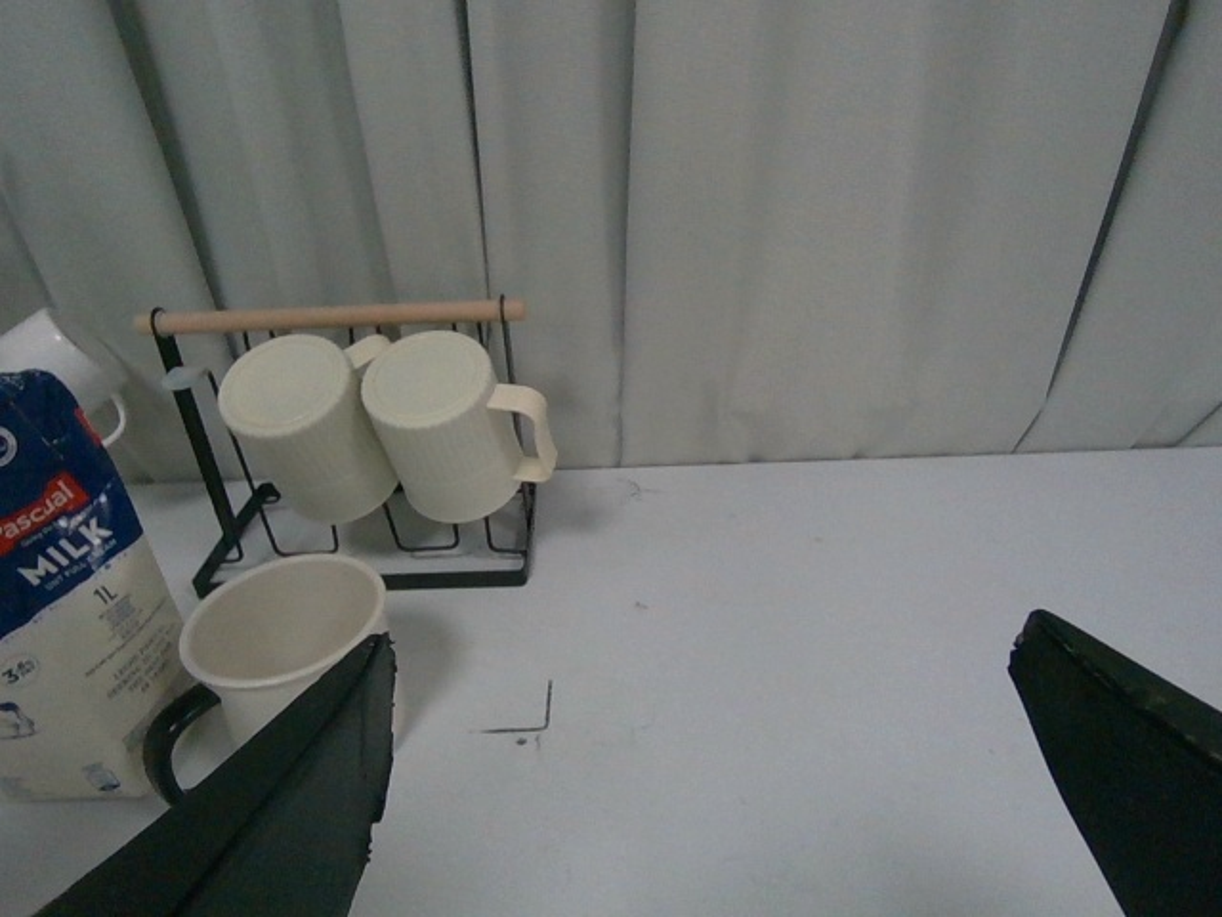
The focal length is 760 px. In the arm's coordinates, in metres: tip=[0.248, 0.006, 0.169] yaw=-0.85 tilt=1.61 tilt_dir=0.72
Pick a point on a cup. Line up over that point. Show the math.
Cup: at (277, 621)
Where the gripper would land: below the picture
Error right in the picture ~ -0.194 m
Error up in the picture ~ 0.244 m
Picture right, in the arm's axes = (cos(yaw), sin(yaw)) = (cos(-0.85), sin(-0.85)) = (0.660, -0.751)
Picture up, in the arm's axes = (-sin(yaw), cos(yaw)) = (0.751, 0.660)
Move = error right * picture right + error up * picture up = -0.194 * (0.660, -0.751) + 0.244 * (0.751, 0.660) = (0.055, 0.307) m
Goal = tip + move = (0.248, 0.006) + (0.055, 0.307) = (0.303, 0.313) m
Length of the move = sqrt(0.055**2 + 0.307**2) = 0.312 m
Lined up before moving (within 0.02 m)? 0.312 >= 0.02, so no
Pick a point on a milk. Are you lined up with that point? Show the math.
Milk: at (67, 612)
Where the gripper would land: below the picture
Error right in the picture ~ -0.238 m
Error up in the picture ~ 0.170 m
Picture right, in the arm's axes = (cos(yaw), sin(yaw)) = (cos(-0.85), sin(-0.85)) = (0.660, -0.751)
Picture up, in the arm's axes = (-sin(yaw), cos(yaw)) = (0.751, 0.660)
Move = error right * picture right + error up * picture up = -0.238 * (0.660, -0.751) + 0.170 * (0.751, 0.660) = (-0.029, 0.291) m
Goal = tip + move = (0.248, 0.006) + (-0.029, 0.291) = (0.219, 0.297) m
Length of the move = sqrt((-0.029)**2 + 0.291**2) = 0.292 m
Lined up (within 0.02 m)? 0.292 >= 0.02, so no
